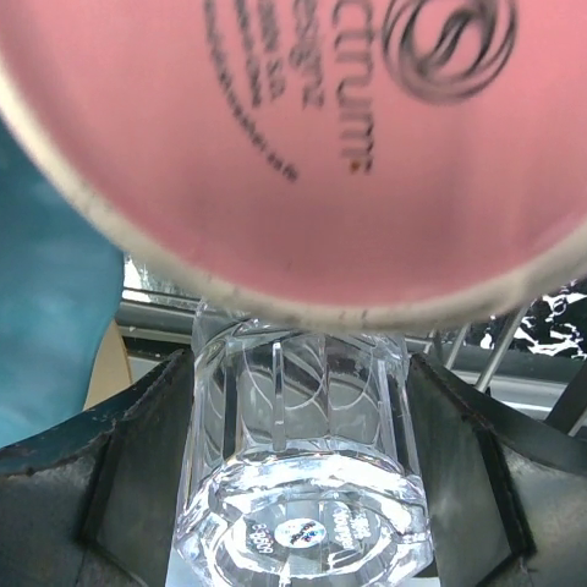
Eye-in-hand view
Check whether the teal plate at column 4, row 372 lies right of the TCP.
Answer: no
